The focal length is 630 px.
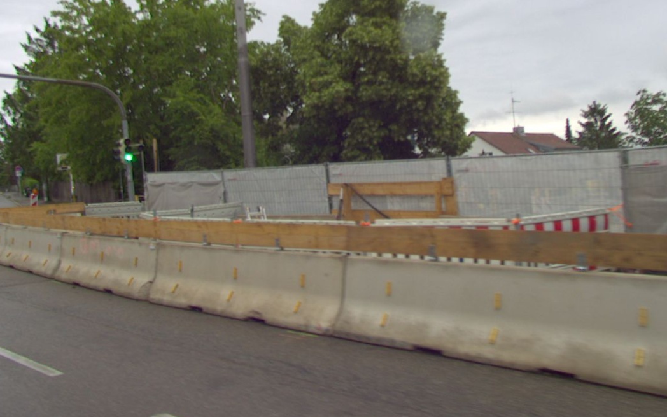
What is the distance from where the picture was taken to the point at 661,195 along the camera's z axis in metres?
9.98

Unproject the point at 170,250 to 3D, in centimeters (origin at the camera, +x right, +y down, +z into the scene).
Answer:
(-227, 57, 880)

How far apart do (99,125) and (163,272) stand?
2330cm

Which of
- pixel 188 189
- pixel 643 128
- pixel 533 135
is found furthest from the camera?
pixel 533 135

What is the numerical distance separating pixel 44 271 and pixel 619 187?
33.5ft

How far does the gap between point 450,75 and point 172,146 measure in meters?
18.3

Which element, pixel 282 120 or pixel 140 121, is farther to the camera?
pixel 140 121

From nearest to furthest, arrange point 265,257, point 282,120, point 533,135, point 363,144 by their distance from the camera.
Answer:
1. point 265,257
2. point 363,144
3. point 282,120
4. point 533,135

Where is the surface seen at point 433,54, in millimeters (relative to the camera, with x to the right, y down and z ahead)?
(2479, -3723, 15799)

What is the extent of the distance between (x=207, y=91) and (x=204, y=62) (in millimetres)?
2583

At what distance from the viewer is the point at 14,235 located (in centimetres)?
1354

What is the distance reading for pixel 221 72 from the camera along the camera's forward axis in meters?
26.5

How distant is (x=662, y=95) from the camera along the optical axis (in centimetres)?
3586

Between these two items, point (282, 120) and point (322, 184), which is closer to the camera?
point (322, 184)

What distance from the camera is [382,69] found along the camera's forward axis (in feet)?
54.0

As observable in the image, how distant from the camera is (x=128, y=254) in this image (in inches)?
377

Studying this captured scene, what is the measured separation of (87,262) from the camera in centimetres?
1055

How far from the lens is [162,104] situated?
28.7 meters

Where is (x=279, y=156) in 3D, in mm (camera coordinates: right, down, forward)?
(-1722, -1596, 19760)

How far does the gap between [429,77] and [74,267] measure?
947 centimetres

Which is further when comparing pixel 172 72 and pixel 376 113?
pixel 172 72

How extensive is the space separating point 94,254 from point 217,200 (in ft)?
23.1

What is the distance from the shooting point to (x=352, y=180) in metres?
14.9
